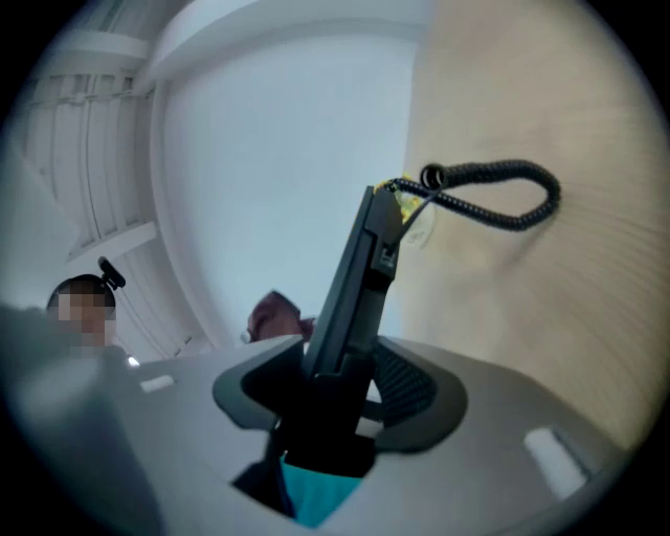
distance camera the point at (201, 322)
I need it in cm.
136.5 centimeters
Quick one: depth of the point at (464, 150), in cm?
20.9 centimeters
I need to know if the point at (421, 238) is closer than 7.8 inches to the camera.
no
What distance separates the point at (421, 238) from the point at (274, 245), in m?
0.817 meters
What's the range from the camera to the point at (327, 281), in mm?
974 millimeters
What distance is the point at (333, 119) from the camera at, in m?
0.578 meters
